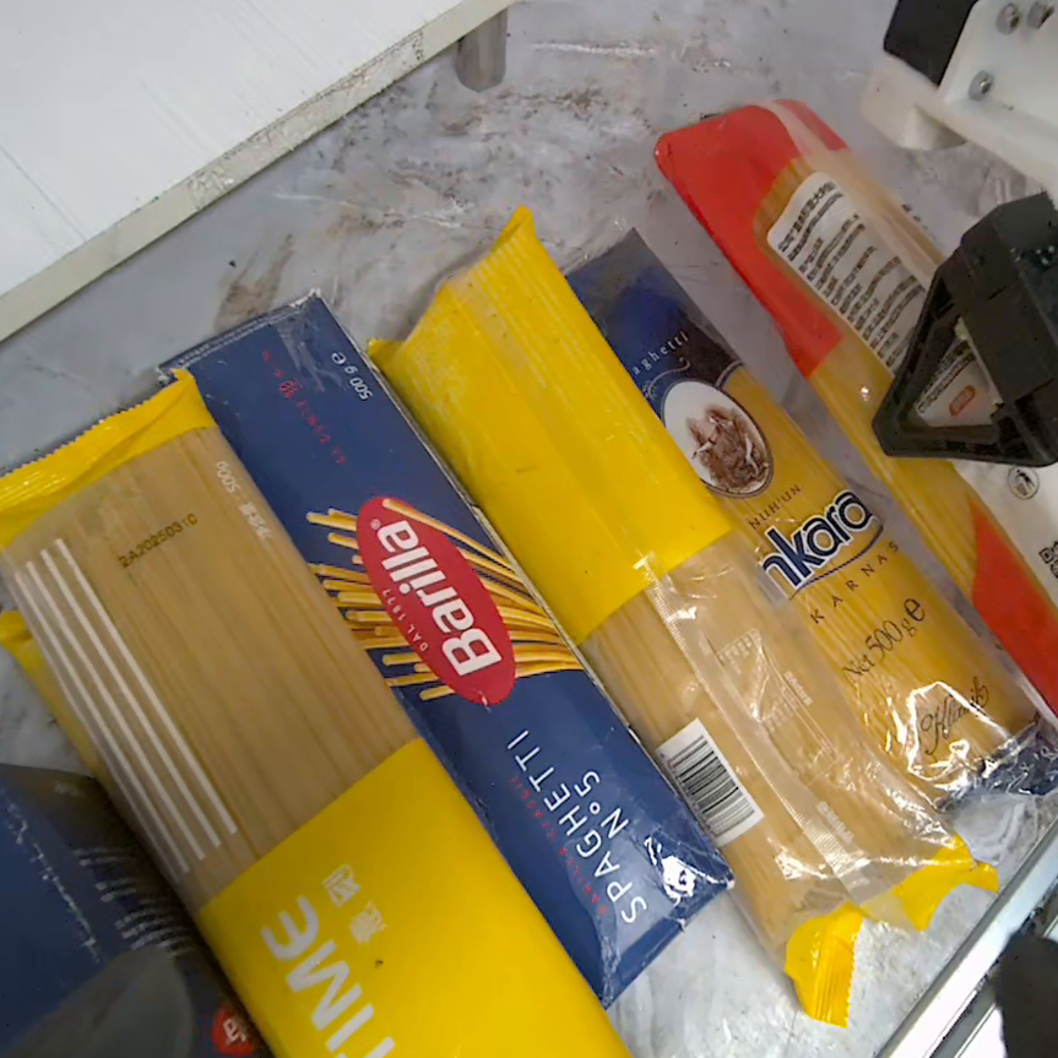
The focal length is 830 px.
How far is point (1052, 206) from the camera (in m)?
0.23
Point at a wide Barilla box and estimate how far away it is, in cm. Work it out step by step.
Location: (605, 845)
Edges: (246, 324), (669, 940)
Size in the image = √((669 - 246)² + (940 - 324)²) = 747 px
Physical size ≈ 26.2 cm
Distance from the camera = focal length · physical size / size in the image = 830 · 26.2 / 747 = 29.1 cm
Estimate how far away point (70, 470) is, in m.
0.28
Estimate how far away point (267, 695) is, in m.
0.27
